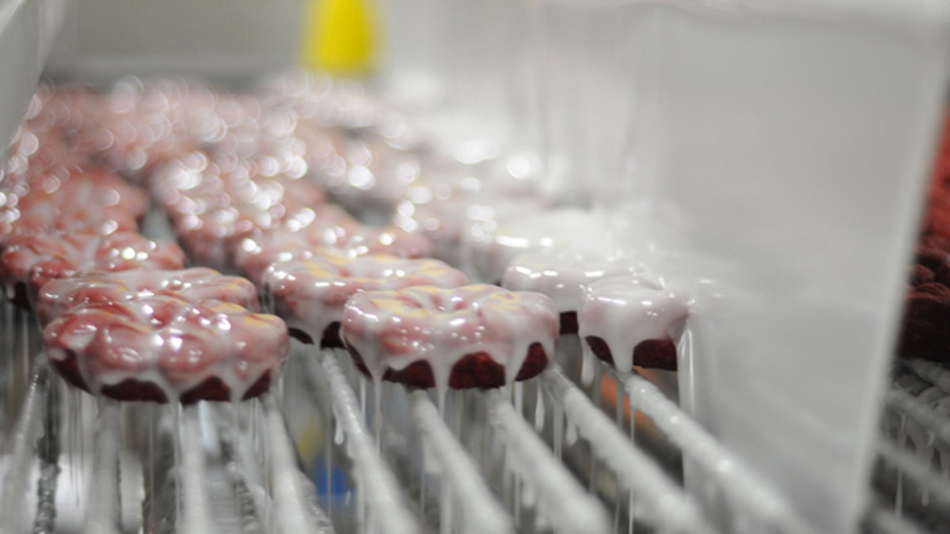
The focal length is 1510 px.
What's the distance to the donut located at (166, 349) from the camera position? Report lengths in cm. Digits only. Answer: 51.4
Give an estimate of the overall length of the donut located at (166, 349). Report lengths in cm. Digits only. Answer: 8.3
